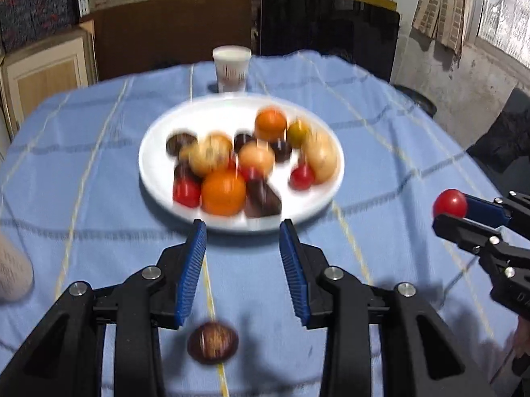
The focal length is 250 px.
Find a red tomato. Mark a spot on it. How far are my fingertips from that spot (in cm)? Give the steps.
Where the fingertips would meet: pixel (241, 230), depth ≈ 13.1 cm
Red tomato: pixel (185, 190), depth ≈ 24.1 cm
Ahead = object depth - fingertip depth = 24.1 - 13.1 = 11.0 cm
Right of the fingertips ≈ -5.5 cm
Down from the fingertips ≈ -1.1 cm
Distance = √(ahead² + right² + down²) = √(11.0² + (-5.5)² + (-1.1)²) = 12.3 cm
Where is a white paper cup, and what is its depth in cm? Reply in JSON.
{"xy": [230, 61], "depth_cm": 41.5}
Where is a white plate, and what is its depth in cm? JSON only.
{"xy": [226, 111], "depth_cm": 38.6}
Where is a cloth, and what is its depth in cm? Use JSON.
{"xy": [67, 195], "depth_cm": 26.9}
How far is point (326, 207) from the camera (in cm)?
27.7
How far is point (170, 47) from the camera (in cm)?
112.6
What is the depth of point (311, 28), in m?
1.162
